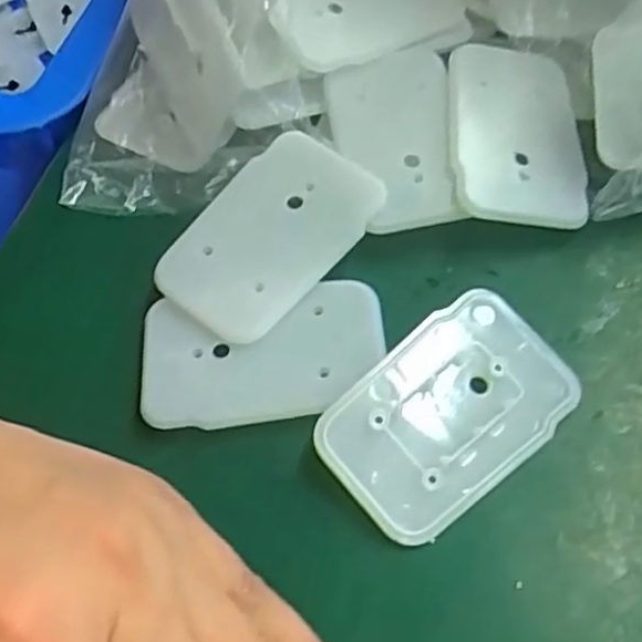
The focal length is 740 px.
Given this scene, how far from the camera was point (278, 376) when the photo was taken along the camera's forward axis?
0.206 metres

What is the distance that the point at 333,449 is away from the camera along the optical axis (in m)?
0.193

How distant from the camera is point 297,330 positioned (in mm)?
213

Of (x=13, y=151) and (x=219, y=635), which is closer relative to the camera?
(x=219, y=635)

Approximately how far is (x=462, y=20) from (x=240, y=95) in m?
0.079

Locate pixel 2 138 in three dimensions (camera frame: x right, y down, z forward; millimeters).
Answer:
(-115, -66, 274)

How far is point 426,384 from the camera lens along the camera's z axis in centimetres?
19.9

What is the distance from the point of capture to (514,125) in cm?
23.1

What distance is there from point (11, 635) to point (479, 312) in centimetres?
13.7

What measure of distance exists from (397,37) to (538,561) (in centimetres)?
16.6

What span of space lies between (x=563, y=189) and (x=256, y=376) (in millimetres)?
109

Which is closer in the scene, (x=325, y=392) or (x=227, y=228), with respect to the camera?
(x=325, y=392)

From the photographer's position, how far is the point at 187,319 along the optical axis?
8.60 inches

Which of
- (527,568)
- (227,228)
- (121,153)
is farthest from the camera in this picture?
(121,153)

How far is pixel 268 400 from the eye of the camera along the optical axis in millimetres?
202

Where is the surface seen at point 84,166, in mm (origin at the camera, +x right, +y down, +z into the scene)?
(-80, -52, 254)

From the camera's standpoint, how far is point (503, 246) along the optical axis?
0.750ft

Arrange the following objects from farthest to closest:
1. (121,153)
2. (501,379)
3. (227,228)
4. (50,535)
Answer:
(121,153), (227,228), (501,379), (50,535)

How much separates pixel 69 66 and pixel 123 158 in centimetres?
4.5

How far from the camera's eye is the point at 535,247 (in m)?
0.229

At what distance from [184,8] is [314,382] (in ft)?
0.411

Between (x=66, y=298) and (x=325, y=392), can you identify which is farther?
(x=66, y=298)

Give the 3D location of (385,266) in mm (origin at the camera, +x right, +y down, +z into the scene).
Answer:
(20, -17, 230)
